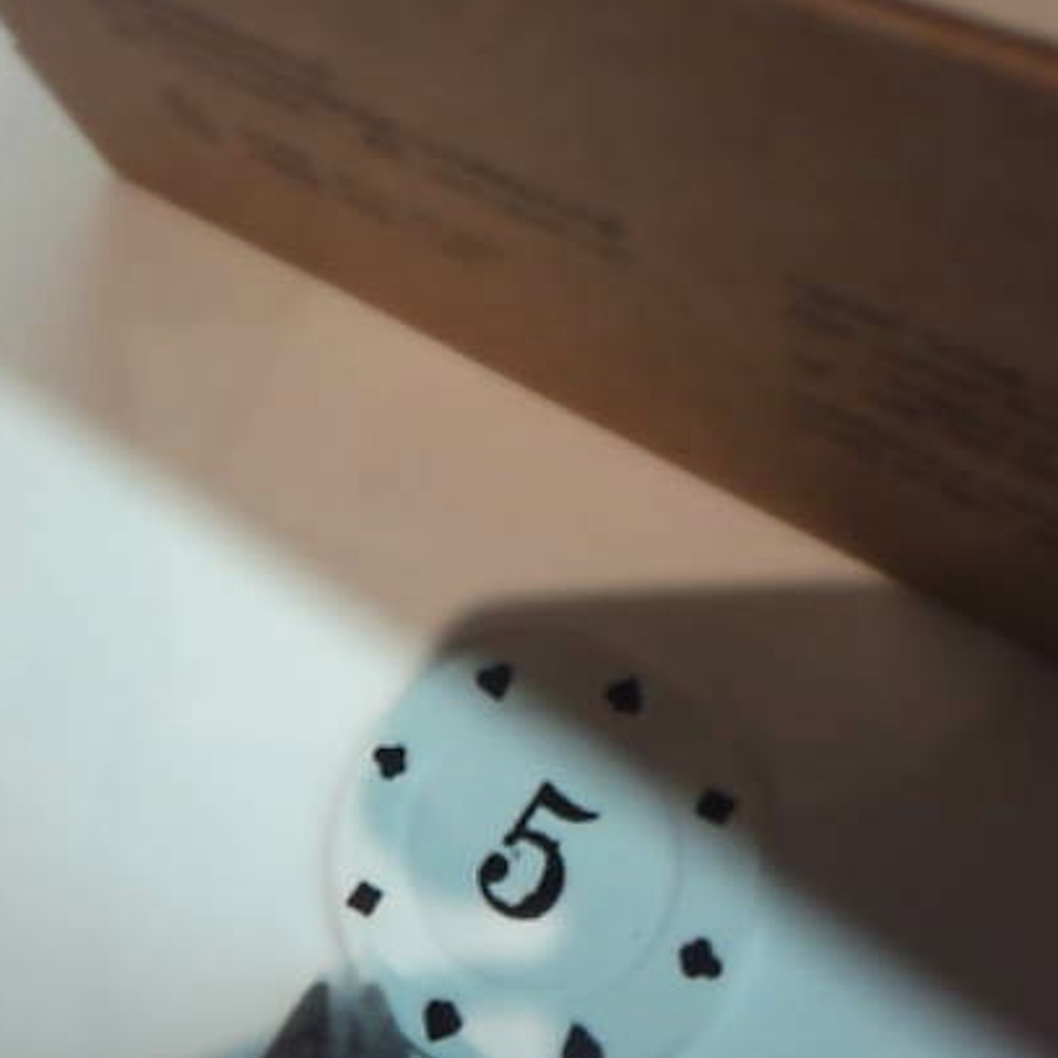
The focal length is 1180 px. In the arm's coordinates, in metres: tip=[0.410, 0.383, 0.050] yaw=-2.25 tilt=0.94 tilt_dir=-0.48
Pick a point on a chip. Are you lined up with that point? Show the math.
Chip: pixel (534, 861)
Where the gripper would land if lowered straight down: (389, 988)
Offset right in the image ≈ 0.013 m
Offset up in the image ≈ 0.011 m
Image right, in the arm's axes = (cos(yaw), sin(yaw)) = (cos(-2.25), sin(-2.25)) = (-0.628, -0.778)
Image up, in the arm's axes = (-sin(yaw), cos(yaw)) = (0.778, -0.628)
Move = offset right × image right + offset up × image up = 0.013 × (-0.628, -0.778) + 0.011 × (0.778, -0.628) = (0.000, -0.017) m
New position = tip + move = (0.410, 0.383) + (0.000, -0.017) = (0.410, 0.366) m
Distance to move = √(0.000² + (-0.017)²) = 0.017 m
Lined up (within 0.02 m)? 0.017 < 0.02, so yes
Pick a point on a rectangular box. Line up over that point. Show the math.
Rectangular box: pixel (781, 302)
Where the gripper would land if lowered straight down: (389, 988)
Offset right in the image ≈ 0.038 m
Offset up in the image ≈ 0.041 m
Image right, in the arm's axes = (cos(yaw), sin(yaw)) = (cos(-2.25), sin(-2.25)) = (-0.628, -0.778)
Image up, in the arm's axes = (-sin(yaw), cos(yaw)) = (0.778, -0.628)
Move = offset right × image right + offset up × image up = 0.038 × (-0.628, -0.778) + 0.041 × (0.778, -0.628) = (0.008, -0.055) m
New position = tip + move = (0.410, 0.383) + (0.008, -0.055) = (0.418, 0.328) m
Distance to move = √(0.008² + (-0.055)²) = 0.056 m
Lined up already (within 0.02 m)? 0.056 ≥ 0.02, so no
